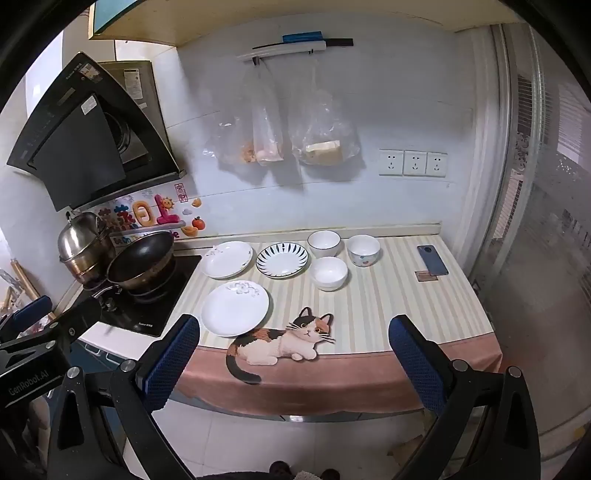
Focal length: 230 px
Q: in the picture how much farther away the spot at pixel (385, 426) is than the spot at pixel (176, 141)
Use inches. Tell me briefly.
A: Approximately 7.1 inches.
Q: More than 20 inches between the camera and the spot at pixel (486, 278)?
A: yep
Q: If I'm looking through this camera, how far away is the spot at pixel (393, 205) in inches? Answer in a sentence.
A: That's 30.6 inches.
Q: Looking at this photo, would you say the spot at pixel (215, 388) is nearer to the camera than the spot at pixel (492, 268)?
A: yep
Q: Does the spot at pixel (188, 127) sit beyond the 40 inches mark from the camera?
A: nope
